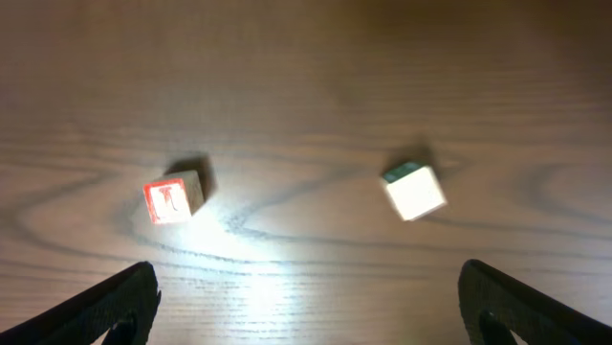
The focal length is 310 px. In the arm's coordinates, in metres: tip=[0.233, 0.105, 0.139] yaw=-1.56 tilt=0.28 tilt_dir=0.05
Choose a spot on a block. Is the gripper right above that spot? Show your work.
Block: pixel (173, 195)
Spot straight below the gripper: (306, 185)
Error right in the image: about -0.094 m
Error up in the image: about -0.002 m
Image right, in the arm's axes = (cos(yaw), sin(yaw)) = (cos(-1.56), sin(-1.56)) = (0.011, -1.000)
Image up, in the arm's axes = (-sin(yaw), cos(yaw)) = (1.000, 0.011)
Move = error right * image right + error up * image up = -0.094 * (0.011, -1.000) + (-0.002) * (1.000, 0.011) = (-0.003, 0.094) m
Target = tip + move = (0.233, 0.105) + (-0.003, 0.094) = (0.230, 0.199) m
Distance to move = sqrt((-0.003)^2 + 0.094^2) = 0.094 m
Lined up (within 0.02 m)? 0.094 >= 0.02, so no
